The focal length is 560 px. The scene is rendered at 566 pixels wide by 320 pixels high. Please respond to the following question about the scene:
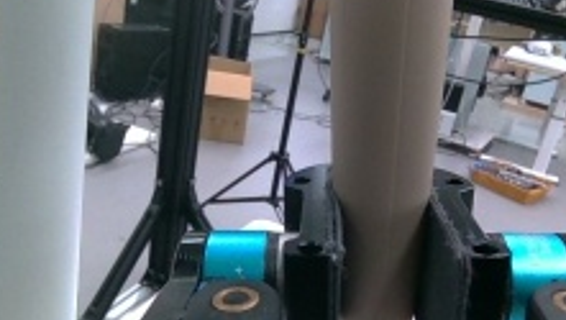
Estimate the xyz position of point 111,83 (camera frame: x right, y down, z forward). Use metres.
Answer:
(-0.951, -0.426, 3.203)

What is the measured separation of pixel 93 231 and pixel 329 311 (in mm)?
1957

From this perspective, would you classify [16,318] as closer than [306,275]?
No

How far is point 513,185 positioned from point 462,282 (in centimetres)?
320.2

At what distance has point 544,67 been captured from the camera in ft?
10.669

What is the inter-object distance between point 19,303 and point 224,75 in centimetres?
284.7

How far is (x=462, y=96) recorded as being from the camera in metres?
3.578

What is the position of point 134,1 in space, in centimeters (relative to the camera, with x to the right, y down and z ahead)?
(-91.5, -98.4, 357.6)

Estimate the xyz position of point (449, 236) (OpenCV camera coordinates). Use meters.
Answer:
(0.024, 0.011, 0.079)

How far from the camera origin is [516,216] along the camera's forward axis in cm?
276.0

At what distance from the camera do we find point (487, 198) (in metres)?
2.914

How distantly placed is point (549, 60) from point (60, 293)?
3806 mm

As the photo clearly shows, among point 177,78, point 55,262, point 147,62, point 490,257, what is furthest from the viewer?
point 147,62

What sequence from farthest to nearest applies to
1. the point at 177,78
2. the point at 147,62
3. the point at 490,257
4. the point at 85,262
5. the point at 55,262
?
1. the point at 147,62
2. the point at 85,262
3. the point at 177,78
4. the point at 55,262
5. the point at 490,257

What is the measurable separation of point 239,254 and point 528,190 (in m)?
3.199

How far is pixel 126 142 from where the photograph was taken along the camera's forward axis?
266.5 centimetres

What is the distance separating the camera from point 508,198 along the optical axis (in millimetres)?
2972

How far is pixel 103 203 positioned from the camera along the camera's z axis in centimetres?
211.4

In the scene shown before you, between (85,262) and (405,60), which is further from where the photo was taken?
(85,262)

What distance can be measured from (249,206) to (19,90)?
78.15 inches

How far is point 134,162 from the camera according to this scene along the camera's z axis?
2.519 metres

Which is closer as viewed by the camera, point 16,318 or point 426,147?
point 426,147

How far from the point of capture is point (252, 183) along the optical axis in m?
2.304
